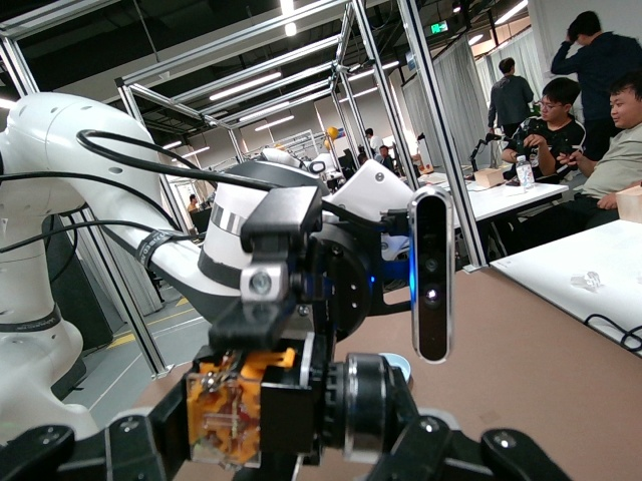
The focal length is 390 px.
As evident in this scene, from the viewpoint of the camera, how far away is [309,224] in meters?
0.155

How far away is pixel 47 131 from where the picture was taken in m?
0.401

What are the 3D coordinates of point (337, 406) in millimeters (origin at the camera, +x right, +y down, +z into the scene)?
(4, 52, 123)

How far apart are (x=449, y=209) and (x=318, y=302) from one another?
8.8 centimetres

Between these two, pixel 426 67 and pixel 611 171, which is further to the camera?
pixel 611 171

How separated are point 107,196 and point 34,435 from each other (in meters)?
0.326

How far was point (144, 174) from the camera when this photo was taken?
406 mm

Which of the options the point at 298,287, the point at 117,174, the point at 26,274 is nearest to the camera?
the point at 298,287

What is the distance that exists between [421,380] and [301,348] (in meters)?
0.780

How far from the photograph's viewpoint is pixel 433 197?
20.8 cm

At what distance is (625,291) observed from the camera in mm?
904

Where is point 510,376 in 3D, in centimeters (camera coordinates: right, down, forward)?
(36.5, 26.3, 75.4)

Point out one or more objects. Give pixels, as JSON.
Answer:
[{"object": "green ceiling sign", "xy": [438, 28]}]

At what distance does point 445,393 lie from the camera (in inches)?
30.31

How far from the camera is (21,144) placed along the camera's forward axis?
1.347 ft

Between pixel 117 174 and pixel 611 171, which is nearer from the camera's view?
pixel 117 174

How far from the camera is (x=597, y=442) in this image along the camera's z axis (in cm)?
56.0

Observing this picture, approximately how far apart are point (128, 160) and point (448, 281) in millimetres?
264
